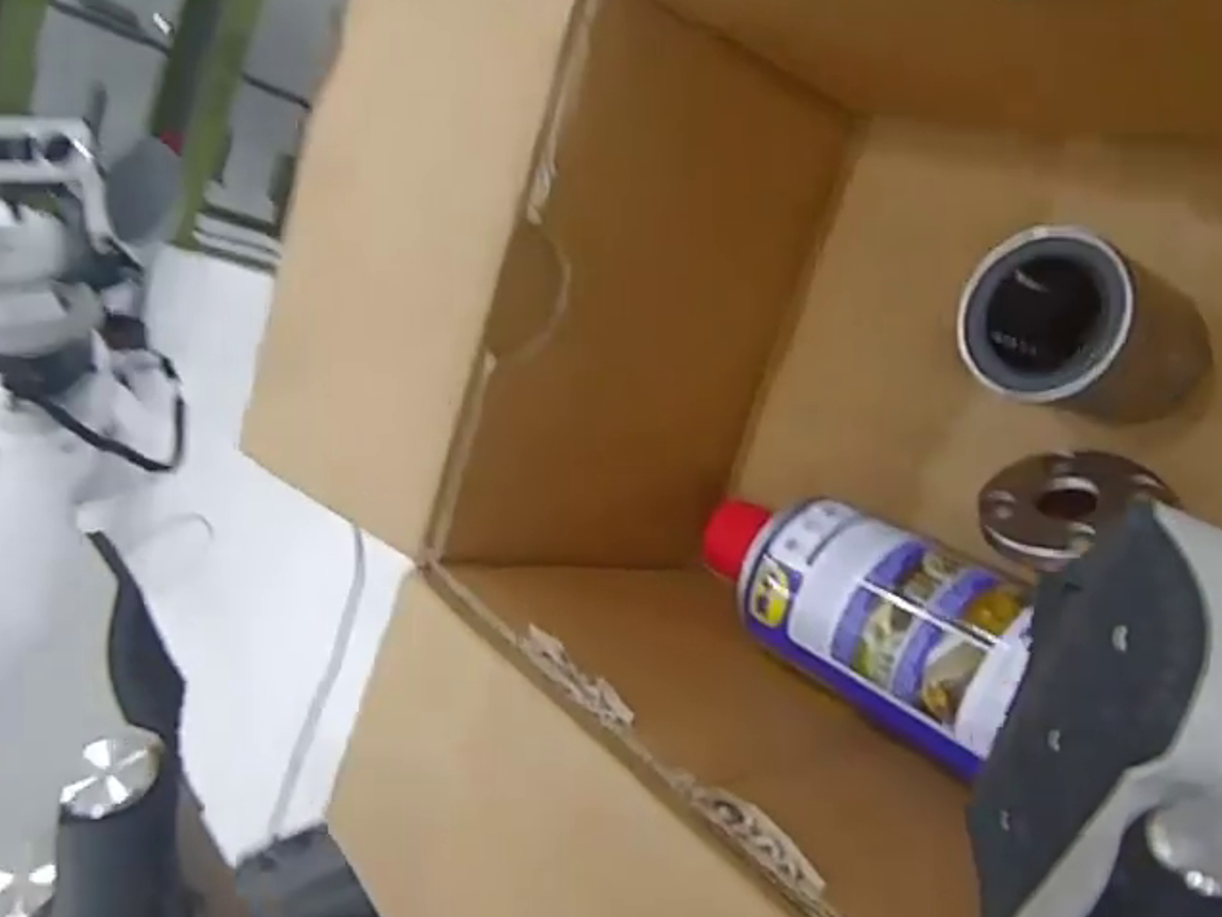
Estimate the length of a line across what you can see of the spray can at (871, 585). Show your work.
True size ~ 6.2 cm
Edges: (826, 685), (899, 526)
Apparent size = sqrt((899 - 826)**2 + (685 - 526)**2) = 175 px
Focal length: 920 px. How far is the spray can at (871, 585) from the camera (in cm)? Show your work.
Depth = focal length * true size / apparent size = 920 * 6.2 / 175 = 32.6 cm
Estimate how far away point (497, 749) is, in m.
0.303
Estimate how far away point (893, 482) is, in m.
0.376
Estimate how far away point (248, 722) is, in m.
2.149
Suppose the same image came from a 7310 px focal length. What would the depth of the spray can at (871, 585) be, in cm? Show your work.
Depth = focal length * true size / apparent size = 7310 * 6.2 / 175 = 259.0 cm
